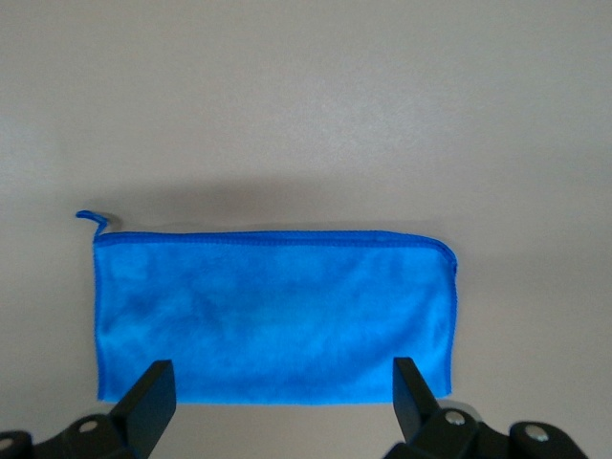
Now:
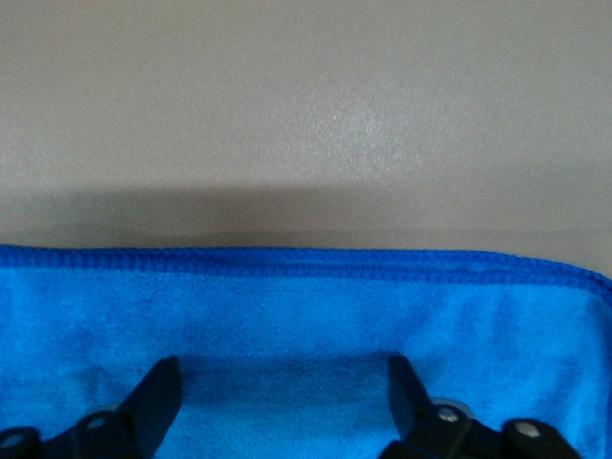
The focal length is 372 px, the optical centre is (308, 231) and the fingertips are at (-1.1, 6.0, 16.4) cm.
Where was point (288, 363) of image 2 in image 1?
[288, 288]
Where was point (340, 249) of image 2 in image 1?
[312, 230]
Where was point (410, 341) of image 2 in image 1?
[348, 276]
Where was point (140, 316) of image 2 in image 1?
[215, 265]
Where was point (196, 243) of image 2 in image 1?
[242, 229]
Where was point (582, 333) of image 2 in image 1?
[436, 271]
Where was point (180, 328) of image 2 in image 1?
[235, 271]
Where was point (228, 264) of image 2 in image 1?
[257, 239]
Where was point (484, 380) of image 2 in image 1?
[386, 295]
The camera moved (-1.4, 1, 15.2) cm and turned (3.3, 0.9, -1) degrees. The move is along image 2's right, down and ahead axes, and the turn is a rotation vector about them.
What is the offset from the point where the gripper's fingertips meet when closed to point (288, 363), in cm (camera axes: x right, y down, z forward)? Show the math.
In image 1: (288, 288)
Lens distortion: small
Without the rotation = (288, 288) rotated by (-3.3, -0.9, 1) degrees = (281, 310)
Disparity in y = 310 − 363 = -53 px
Pixels from centre = 310 − 231 = 79 px
Depth = (focal length × move down − pixels from centre × move ahead) / disparity = (372 × 1 − 79 × 15.2) / (-53) = (372 − 1200.8) / (-53) = -828.8 / (-53) = 15.6 cm
Right of the camera = (x − centre x) × depth / focal length = (288 − 308) × 15.6 / 372 = -0.8 cm
Down from the camera = (y − centre y) × depth / focal length = (363 − 231) × 15.6 / 372 = 5.5 cm
Offset = (right, down, depth) − fingertips = (-0.8, 5.5, 15.6) − (-1.1, 6.0, 16.4) = (0.3, -0.5, -0.8) cm
Between the fingers? yes
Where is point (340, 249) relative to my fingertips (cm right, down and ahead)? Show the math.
In image 1: (312, 230)
Lens distortion: small
Without the rotation = (312, 230) rotated by (-3.3, -0.9, 1) degrees = (306, 251)
Disparity in x = 306 − 340 = -34 px
Pixels from centre = 306 − 308 = -2 px
Depth = (focal length × move right − pixels from centre × move ahead) / disparity = (372 × (-1.4) − (-2) × 15.2) / (-34) = (-520.8 − (-30.4)) / (-34) = -490.4 / (-34) = 14.4 cm
Right of the camera = (x − centre x) × depth / focal length = (340 − 308) × 14.4 / 372 = 1.2 cm
Down from the camera = (y − centre y) × depth / focal length = (249 − 231) × 14.4 / 372 = 0.7 cm
Offset = (right, down, depth) − fingertips = (1.2, 0.7, 14.4) − (-1.1, 6.0, 16.4) = (2.3, -5.3, -2.0) cm
Between the fingers? no
